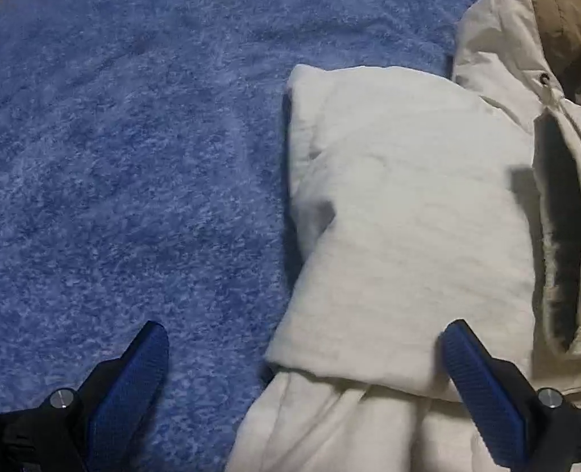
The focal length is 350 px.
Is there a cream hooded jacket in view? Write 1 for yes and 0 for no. 1
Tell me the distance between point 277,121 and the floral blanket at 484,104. There isn't a floral blanket in this view.
